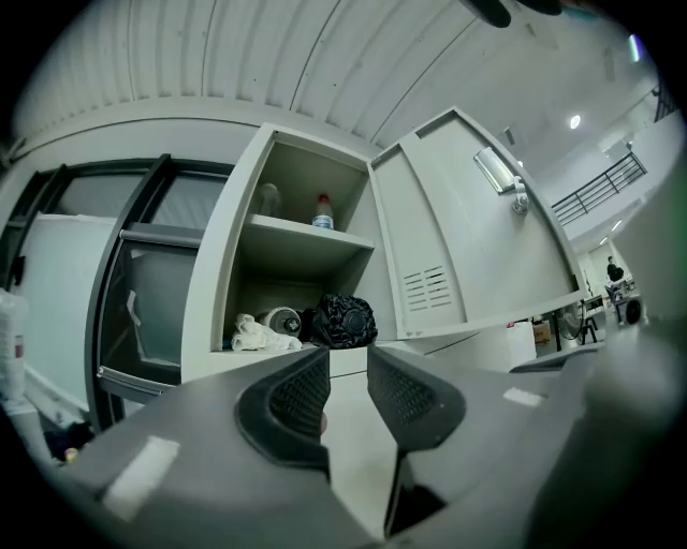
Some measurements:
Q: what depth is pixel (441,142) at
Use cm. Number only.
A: 24.0
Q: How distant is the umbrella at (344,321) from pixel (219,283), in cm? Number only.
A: 15.0
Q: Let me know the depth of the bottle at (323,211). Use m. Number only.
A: 0.442
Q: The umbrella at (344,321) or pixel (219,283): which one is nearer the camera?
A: pixel (219,283)
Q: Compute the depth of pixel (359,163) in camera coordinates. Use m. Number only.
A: 0.366
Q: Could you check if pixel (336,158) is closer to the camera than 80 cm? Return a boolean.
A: true
